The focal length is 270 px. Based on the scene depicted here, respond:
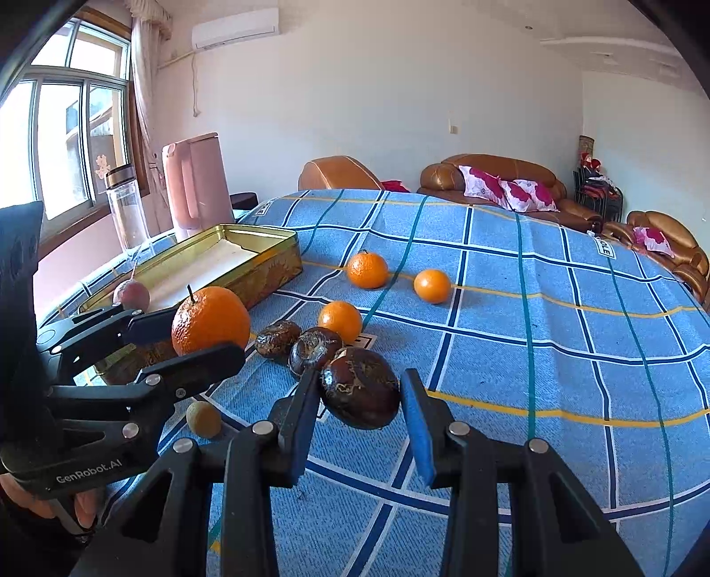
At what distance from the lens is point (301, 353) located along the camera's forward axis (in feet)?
0.630

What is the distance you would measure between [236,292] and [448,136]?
9.599ft

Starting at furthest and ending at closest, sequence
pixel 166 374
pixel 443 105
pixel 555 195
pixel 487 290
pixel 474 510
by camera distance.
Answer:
pixel 555 195
pixel 443 105
pixel 487 290
pixel 166 374
pixel 474 510

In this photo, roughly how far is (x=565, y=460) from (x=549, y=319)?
15.3 centimetres

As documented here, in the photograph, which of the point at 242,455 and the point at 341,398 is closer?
the point at 242,455

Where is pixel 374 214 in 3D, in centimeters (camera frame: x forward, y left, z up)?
(41.7, -2.6, 14.5)

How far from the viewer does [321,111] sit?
78.66 inches

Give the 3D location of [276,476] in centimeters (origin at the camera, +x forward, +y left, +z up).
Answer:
(6.3, 2.3, -4.8)

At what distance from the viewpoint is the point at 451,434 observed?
73 millimetres

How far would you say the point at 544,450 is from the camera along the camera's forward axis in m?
0.061

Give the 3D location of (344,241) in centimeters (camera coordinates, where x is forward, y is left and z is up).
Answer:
(38.1, 2.0, 9.1)

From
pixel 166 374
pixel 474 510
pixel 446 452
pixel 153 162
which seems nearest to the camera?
pixel 474 510

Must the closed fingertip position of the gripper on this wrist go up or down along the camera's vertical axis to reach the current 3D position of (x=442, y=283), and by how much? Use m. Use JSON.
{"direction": "up", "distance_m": 0.058}

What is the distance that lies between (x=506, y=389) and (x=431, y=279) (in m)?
0.132

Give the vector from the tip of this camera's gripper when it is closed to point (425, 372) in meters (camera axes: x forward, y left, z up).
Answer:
(0.070, -0.050, -0.015)

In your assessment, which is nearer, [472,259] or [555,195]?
[472,259]

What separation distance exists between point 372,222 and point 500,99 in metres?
3.259

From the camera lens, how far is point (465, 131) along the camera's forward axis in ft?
7.632

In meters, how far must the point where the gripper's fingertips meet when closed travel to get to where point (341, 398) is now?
0.027

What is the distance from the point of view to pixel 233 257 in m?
0.391

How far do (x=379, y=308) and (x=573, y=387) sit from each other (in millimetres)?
200

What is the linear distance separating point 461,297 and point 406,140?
2.622m

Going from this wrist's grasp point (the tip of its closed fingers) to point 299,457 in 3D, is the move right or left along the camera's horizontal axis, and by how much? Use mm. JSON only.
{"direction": "left", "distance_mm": 19}

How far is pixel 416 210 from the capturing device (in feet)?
1.304

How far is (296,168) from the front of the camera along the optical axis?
225.2 cm

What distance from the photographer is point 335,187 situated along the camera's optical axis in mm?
1257

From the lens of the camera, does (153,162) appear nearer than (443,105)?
Yes
